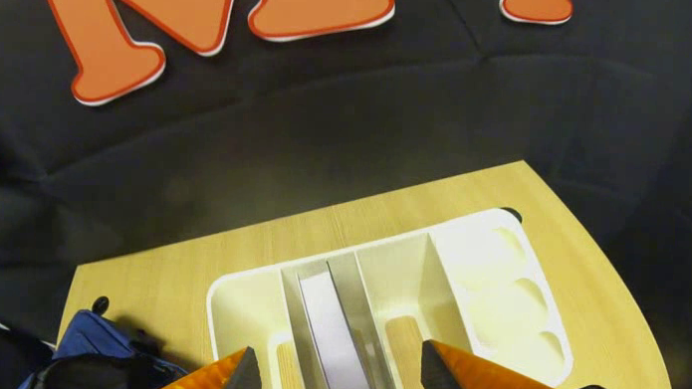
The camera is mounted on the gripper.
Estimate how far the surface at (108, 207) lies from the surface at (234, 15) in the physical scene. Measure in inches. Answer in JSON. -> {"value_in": 14.8}
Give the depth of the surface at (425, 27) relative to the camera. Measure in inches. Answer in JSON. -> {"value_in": 11.6}
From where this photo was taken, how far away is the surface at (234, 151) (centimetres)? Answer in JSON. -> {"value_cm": 39.4}
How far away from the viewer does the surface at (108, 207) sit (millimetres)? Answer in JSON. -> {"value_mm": 399}
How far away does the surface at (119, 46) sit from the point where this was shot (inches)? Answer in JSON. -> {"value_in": 8.8}
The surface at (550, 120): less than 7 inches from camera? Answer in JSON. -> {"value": false}
